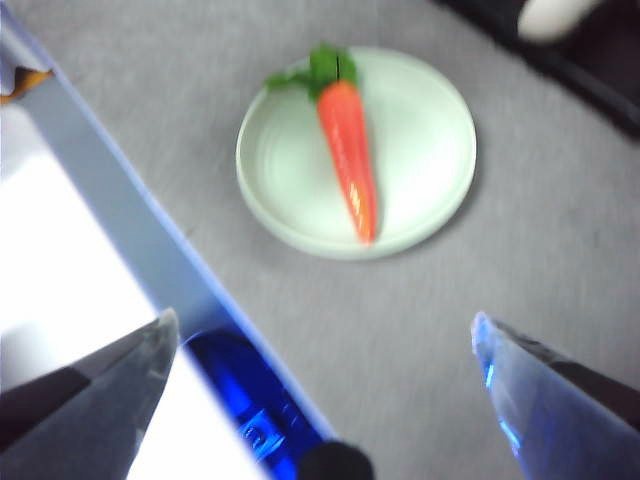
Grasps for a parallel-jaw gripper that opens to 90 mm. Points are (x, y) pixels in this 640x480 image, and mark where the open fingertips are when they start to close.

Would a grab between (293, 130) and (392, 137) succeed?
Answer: Yes

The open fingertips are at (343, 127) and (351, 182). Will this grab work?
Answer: No

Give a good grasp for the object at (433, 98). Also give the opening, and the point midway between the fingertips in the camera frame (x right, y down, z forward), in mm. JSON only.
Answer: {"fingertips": [[315, 156], [379, 152]], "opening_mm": 56, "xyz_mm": [17, -73, 391]}

